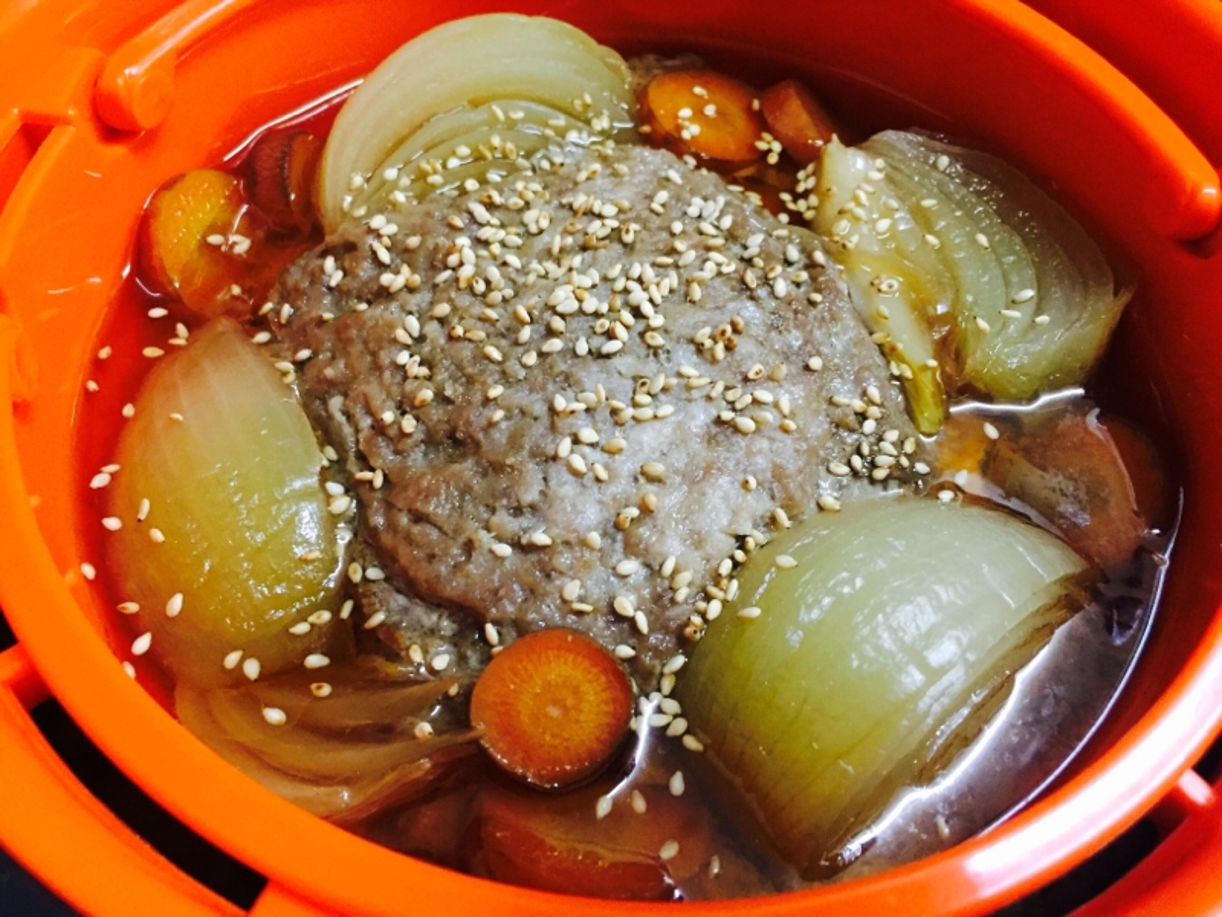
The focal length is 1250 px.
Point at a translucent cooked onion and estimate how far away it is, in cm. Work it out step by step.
Location: (869, 656)
Endpoints: (729, 775), (1028, 524)
Span in the image = sqrt((1028 - 729)^2 + (775 - 524)^2) = 390 px
Actual span: about 5.7 cm
Depth = focal length * actual span / span in the image = 1250 * 5.7 / 390 = 18.3 cm
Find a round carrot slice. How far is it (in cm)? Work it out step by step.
Location: (552, 708)
Endpoints: (481, 742), (623, 671)
Span in the image = sqrt((623 - 481)^2 + (742 - 671)^2) = 159 px
Actual span: about 2.4 cm
Depth = focal length * actual span / span in the image = 1250 * 2.4 / 159 = 18.9 cm
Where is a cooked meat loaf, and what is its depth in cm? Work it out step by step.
Location: (582, 399)
Endpoints: (312, 417), (894, 381)
Span in the image = sqrt((894 - 312)^2 + (417 - 381)^2) = 583 px
Actual span: about 9.5 cm
Depth = focal length * actual span / span in the image = 1250 * 9.5 / 583 = 20.4 cm
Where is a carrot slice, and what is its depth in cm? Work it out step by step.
Location: (593, 842)
Endpoints: (480, 833), (709, 848)
Span in the image = sqrt((709 - 480)^2 + (848 - 833)^2) = 229 px
Actual span: about 3.3 cm
Depth = focal length * actual span / span in the image = 1250 * 3.3 / 229 = 18.0 cm
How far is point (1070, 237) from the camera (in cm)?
22.9
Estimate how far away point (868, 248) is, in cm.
22.5
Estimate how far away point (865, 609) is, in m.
0.182
